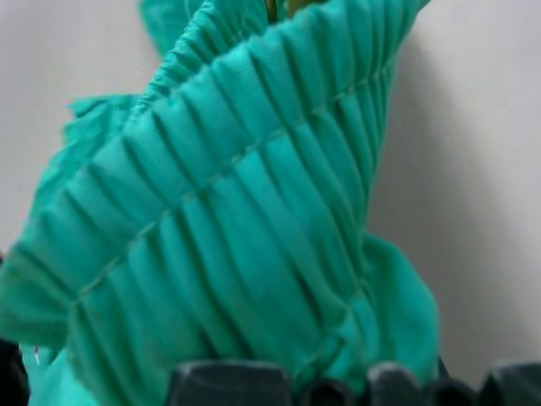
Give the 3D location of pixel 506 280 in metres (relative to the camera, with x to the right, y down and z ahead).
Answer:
(0.119, 0.039, 0.176)

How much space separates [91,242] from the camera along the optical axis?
0.223 ft

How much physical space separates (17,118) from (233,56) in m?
0.295

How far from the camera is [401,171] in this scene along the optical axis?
0.204 meters

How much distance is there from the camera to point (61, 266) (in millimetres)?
66

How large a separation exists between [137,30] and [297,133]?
27.2cm

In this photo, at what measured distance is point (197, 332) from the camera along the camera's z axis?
0.237ft

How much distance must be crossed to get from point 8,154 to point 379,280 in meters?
0.306

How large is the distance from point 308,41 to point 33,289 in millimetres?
74

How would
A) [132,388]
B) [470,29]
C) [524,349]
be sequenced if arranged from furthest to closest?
[470,29] → [524,349] → [132,388]

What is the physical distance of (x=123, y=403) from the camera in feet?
0.210

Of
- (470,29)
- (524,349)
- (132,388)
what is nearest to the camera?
(132,388)

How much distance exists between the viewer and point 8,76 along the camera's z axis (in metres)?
0.310

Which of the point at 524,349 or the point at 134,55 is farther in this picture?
the point at 134,55

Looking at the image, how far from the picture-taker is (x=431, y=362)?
8.2 cm

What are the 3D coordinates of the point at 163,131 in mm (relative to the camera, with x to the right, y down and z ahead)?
(-21, -14, 70)

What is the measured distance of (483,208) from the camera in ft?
0.618

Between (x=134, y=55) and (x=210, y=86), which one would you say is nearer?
(x=210, y=86)

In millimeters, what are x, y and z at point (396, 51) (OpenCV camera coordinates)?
(34, -41, 95)

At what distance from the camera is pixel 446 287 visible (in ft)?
0.596

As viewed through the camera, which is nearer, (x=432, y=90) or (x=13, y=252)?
(x=13, y=252)

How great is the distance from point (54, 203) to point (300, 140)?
52 millimetres
